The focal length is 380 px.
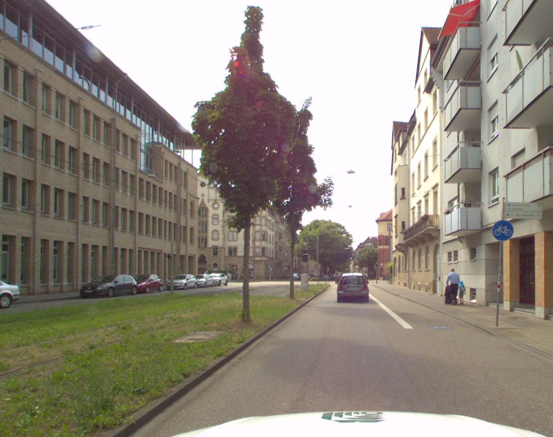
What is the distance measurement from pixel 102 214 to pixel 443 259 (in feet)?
90.2

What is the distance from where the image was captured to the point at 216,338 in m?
7.94

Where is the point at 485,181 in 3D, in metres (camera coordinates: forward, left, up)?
(16.14, -9.59, 1.74)

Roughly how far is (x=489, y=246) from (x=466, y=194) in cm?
424

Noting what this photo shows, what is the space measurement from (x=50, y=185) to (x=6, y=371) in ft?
82.6

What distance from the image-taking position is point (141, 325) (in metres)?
11.5

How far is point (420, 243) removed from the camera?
30.7 m

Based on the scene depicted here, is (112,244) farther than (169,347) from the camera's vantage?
Yes

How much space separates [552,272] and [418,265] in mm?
21552

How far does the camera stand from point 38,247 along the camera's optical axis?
27169 millimetres

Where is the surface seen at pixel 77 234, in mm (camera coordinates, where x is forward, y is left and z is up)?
(30689, 14001, -1374)

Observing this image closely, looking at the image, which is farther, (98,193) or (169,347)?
(98,193)

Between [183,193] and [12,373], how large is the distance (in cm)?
4378

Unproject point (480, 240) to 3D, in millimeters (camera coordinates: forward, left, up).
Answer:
(16389, -9679, -927)

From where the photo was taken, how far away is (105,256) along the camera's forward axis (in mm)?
33980

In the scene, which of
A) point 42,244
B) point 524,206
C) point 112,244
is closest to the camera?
point 524,206

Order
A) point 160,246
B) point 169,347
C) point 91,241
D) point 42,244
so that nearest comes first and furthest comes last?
point 169,347
point 42,244
point 91,241
point 160,246

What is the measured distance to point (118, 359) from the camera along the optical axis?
6.59 meters

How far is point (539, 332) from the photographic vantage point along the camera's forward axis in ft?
27.1

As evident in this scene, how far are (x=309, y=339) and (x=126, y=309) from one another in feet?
34.7

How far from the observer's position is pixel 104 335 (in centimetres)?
931

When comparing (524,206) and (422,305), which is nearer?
(524,206)

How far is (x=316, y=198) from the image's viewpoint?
19.0 metres
